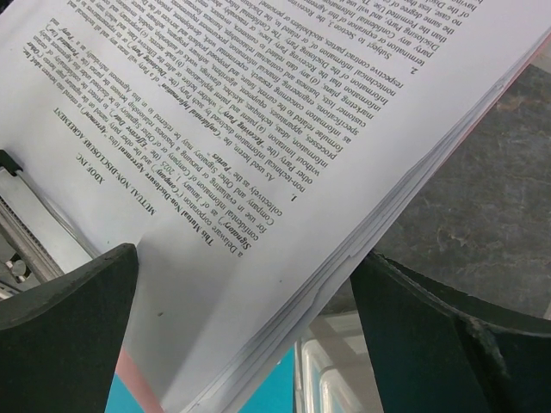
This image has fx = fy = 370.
Q1. Work out how far pixel <386, 52> is from the camera's viewpoint.
A1. Roughly 16.7 cm.

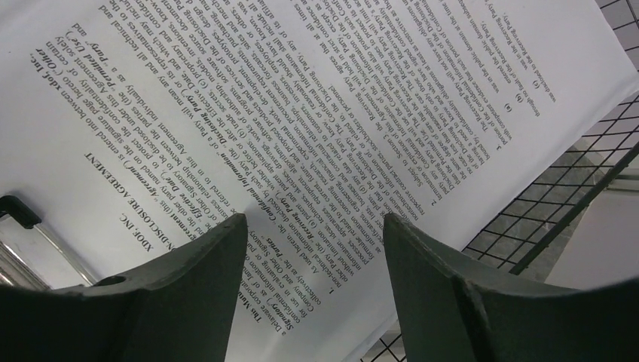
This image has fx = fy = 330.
Q2. Work out how far pixel <160, 311> is from the camera's viewpoint.
A2. Roughly 6.9 cm.

